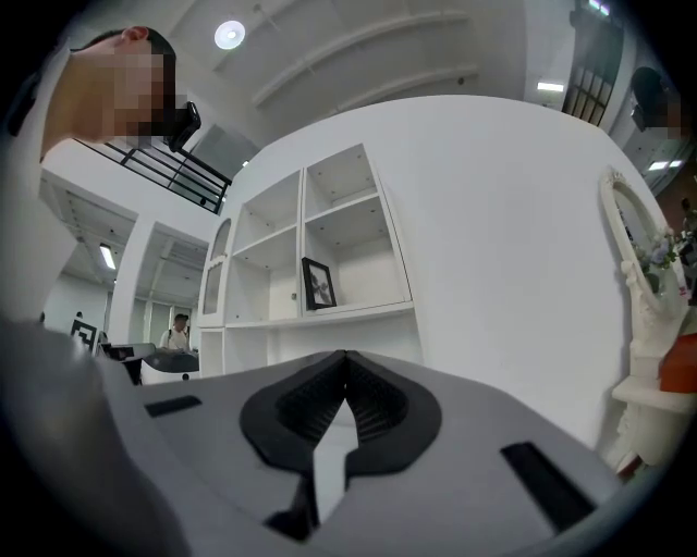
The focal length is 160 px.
Is the distance from the camera to pixel column 281, row 275 greater than the distance to pixel column 364, row 249? True or false?
=> true
I need to know which of pixel column 465, row 329 and pixel column 220, row 207 is farther from the camera. Answer in a sentence.
=> Pixel column 220, row 207 is more distant.
For the log: distance between pixel column 364, row 249 and pixel column 220, row 207? (in mm) Tell me briefly.
=> Roughly 2572 mm.
Please tell me the depth of pixel column 306, row 138 as seen from the camera. (in mm) Answer in a sentence.
=> It's roughly 1310 mm from the lens.
Find the distance between pixel column 248, row 259 and the camera. (in mm) Tell me briefly.
=> 705 mm, roughly.
